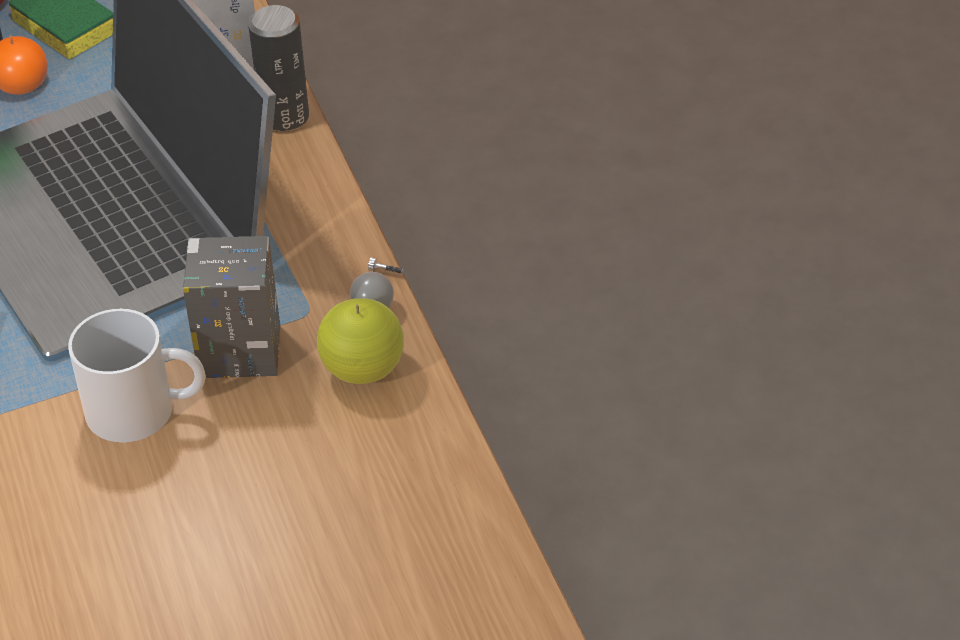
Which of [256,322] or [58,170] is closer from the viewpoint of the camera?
[256,322]

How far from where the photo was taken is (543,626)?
1.669 m

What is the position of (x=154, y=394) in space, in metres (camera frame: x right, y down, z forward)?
(-0.295, 0.068, 1.800)

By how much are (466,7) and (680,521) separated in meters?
1.269

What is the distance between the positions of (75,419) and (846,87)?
2041 millimetres

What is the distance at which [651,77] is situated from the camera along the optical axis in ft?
11.682

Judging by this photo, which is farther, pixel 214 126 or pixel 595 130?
pixel 595 130

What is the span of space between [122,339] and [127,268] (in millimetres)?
145

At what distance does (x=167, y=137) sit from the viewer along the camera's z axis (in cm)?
206.1

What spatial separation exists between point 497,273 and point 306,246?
123.3cm

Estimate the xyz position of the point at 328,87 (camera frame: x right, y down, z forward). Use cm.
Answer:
(-27.2, -41.7, 355.8)

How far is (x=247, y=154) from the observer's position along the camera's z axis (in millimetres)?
1903

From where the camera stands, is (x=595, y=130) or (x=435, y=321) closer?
(x=435, y=321)

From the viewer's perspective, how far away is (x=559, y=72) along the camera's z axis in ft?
11.731

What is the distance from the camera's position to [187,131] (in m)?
2.012

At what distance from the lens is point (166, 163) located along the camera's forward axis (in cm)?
207.4

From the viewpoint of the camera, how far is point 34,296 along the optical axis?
1.939 metres
